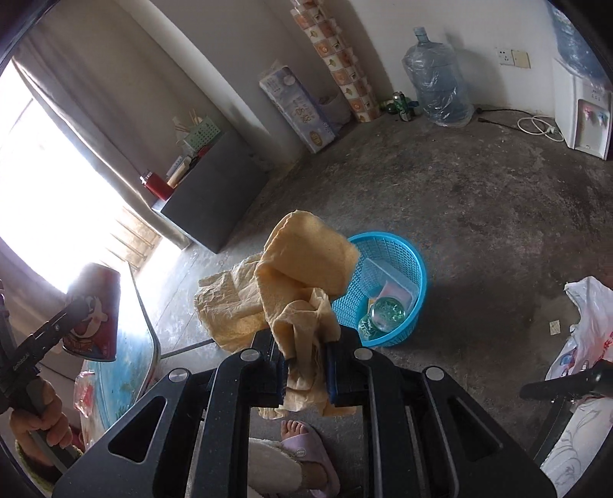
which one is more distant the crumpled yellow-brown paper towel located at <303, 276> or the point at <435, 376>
The crumpled yellow-brown paper towel located at <303, 276>
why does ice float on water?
Ice floats because it is less dense than liquid water.
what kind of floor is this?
Bare grey concrete
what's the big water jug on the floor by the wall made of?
Clear plastic
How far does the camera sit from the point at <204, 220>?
116.2 centimeters
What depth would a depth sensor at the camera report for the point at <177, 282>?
137.3 centimeters
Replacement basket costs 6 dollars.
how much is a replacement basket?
A replacement basket costs 6 dollars.
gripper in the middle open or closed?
Partly open, fingers apart
